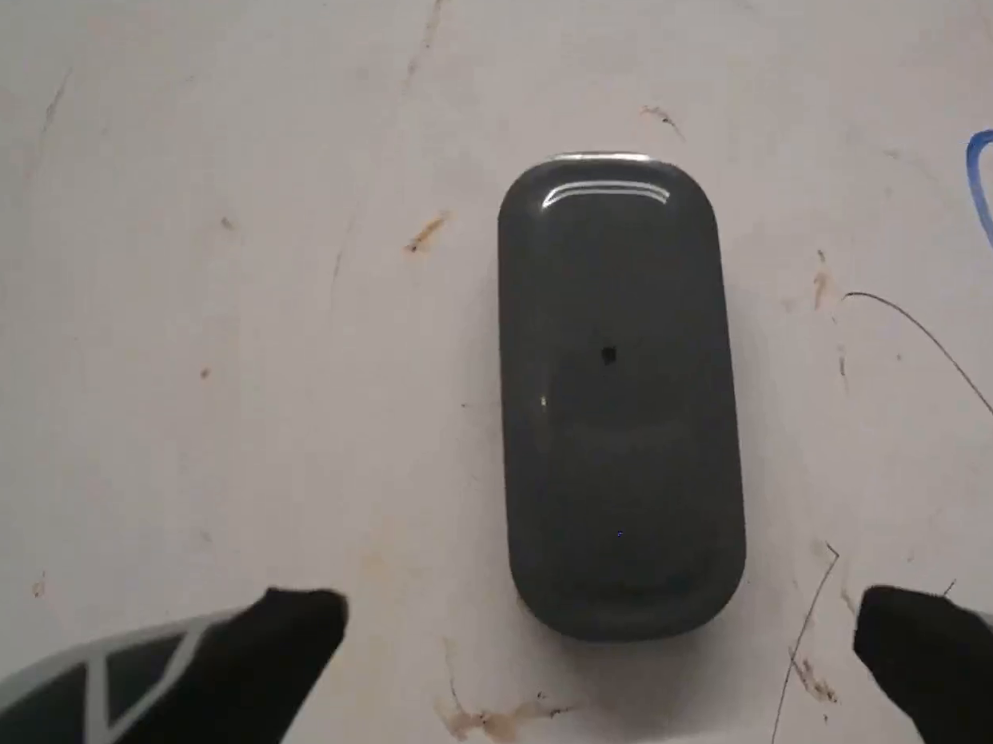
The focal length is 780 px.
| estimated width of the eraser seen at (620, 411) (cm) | 6.1 |
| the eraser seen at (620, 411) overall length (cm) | 12.8 |
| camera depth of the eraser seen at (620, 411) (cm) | 19.5 |
